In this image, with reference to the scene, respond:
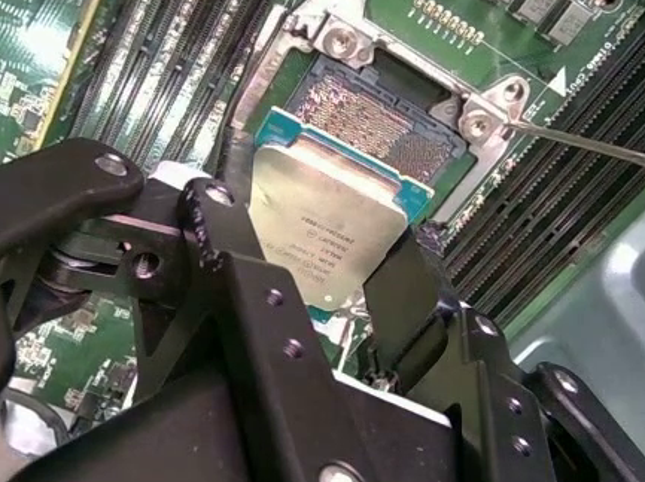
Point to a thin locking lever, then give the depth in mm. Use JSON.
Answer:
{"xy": [641, 156], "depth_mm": 129}

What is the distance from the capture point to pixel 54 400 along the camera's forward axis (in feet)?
0.744

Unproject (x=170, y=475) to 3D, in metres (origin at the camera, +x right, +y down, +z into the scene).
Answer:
(-0.016, 0.024, 0.059)

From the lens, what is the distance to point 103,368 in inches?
8.62

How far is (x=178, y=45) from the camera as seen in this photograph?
15.7cm

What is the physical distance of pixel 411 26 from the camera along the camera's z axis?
0.160m

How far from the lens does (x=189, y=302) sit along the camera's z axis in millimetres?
95

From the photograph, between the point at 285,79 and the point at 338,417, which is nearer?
the point at 338,417

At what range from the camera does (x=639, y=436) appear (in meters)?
0.165

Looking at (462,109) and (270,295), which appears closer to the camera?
(270,295)

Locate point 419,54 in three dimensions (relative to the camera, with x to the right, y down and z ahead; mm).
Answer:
(26, -51, 164)

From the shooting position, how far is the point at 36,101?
16.5cm

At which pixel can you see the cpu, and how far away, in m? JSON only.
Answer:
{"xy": [328, 220], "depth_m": 0.147}

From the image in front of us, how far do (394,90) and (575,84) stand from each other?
5.2 centimetres

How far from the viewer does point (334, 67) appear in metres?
0.161

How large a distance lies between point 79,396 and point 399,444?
181mm

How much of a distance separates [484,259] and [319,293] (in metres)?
0.068

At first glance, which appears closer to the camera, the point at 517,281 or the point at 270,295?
the point at 270,295

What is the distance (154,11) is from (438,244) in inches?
3.77
